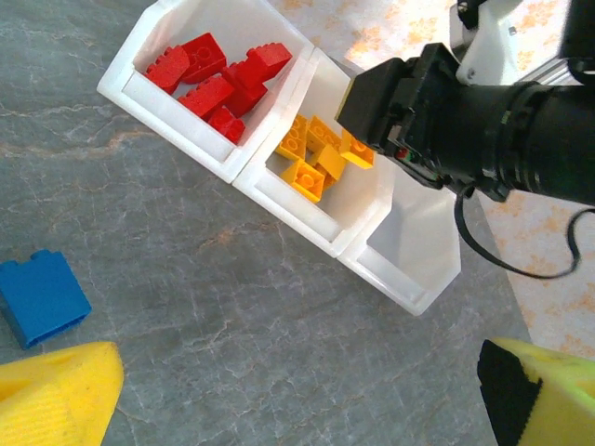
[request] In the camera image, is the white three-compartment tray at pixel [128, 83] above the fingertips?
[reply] yes
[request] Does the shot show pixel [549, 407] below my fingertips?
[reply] yes
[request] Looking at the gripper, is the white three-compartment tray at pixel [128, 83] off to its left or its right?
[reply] left
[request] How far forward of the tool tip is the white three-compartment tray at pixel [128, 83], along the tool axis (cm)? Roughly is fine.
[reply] about 21 cm
